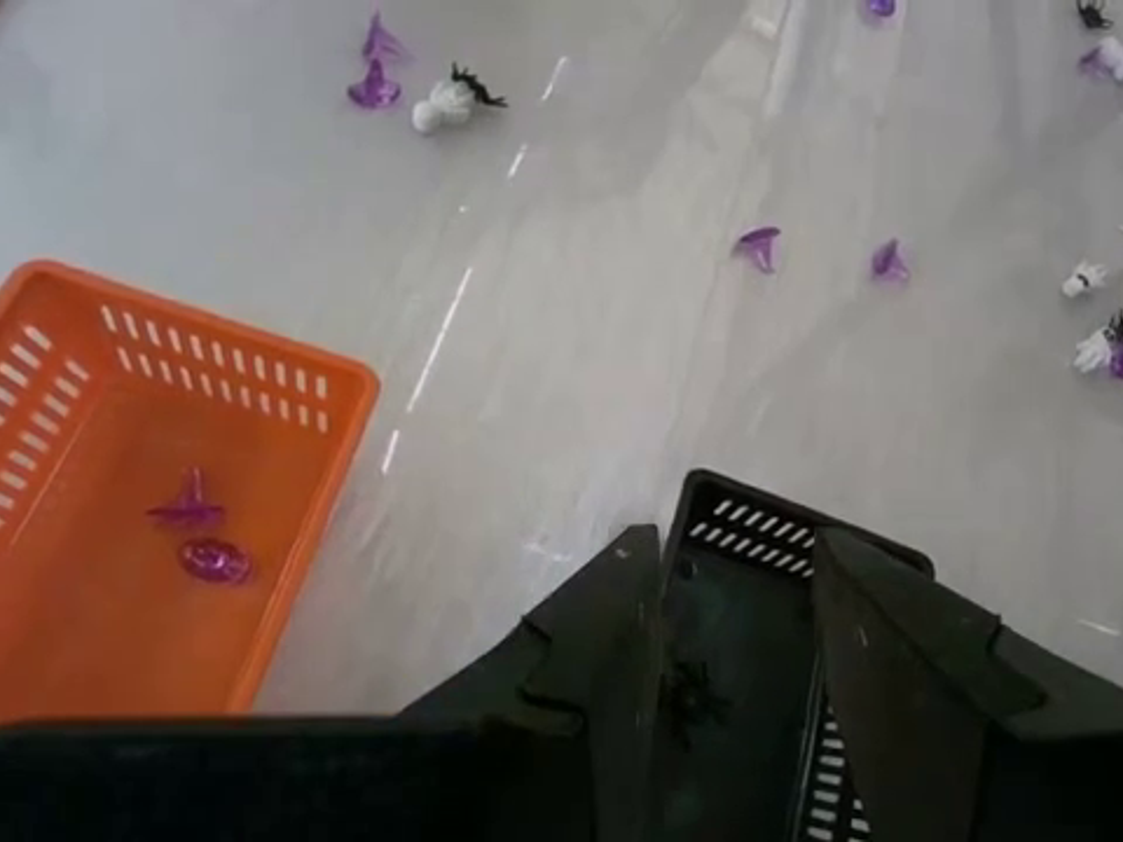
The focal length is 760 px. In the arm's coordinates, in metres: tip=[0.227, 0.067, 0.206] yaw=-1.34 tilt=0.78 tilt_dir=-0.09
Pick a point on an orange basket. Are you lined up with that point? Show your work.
Orange basket: at (57, 468)
Spot straight below the gripper: (540, 669)
Error right in the image ~ -0.176 m
Error up in the image ~ 0.063 m
Image right, in the arm's axes = (cos(yaw), sin(yaw)) = (cos(-1.34), sin(-1.34)) = (0.229, -0.973)
Image up, in the arm's axes = (-sin(yaw), cos(yaw)) = (0.973, 0.229)
Move = error right * image right + error up * image up = -0.176 * (0.229, -0.973) + 0.063 * (0.973, 0.229) = (0.021, 0.186) m
New position = tip + move = (0.227, 0.067) + (0.021, 0.186) = (0.248, 0.253) m
Length of the move = sqrt(0.021**2 + 0.186**2) = 0.187 m
Lined up (within 0.02 m)? 0.187 >= 0.02, so no
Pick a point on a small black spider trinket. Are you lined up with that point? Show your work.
Small black spider trinket: at (689, 693)
Spot straight below the gripper: (540, 669)
Error right in the image ~ 0.063 m
Error up in the image ~ -0.008 m
Image right, in the arm's axes = (cos(yaw), sin(yaw)) = (cos(-1.34), sin(-1.34)) = (0.229, -0.973)
Image up, in the arm's axes = (-sin(yaw), cos(yaw)) = (0.973, 0.229)
Move = error right * image right + error up * image up = 0.063 * (0.229, -0.973) + (-0.008) * (0.973, 0.229) = (0.007, -0.063) m
New position = tip + move = (0.227, 0.067) + (0.007, -0.063) = (0.234, 0.004) m
Length of the move = sqrt(0.007**2 + (-0.063)**2) = 0.063 m
Lined up (within 0.02 m)? 0.063 >= 0.02, so no
